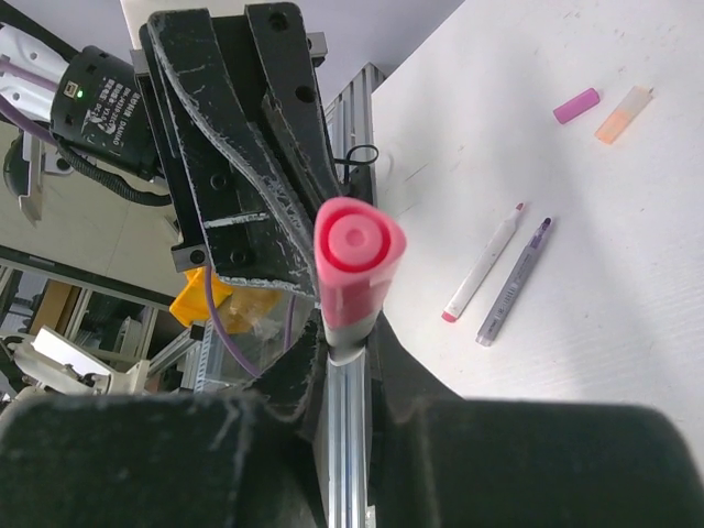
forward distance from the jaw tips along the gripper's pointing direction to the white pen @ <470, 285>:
5 inches
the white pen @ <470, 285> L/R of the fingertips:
right
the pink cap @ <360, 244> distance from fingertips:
4 inches
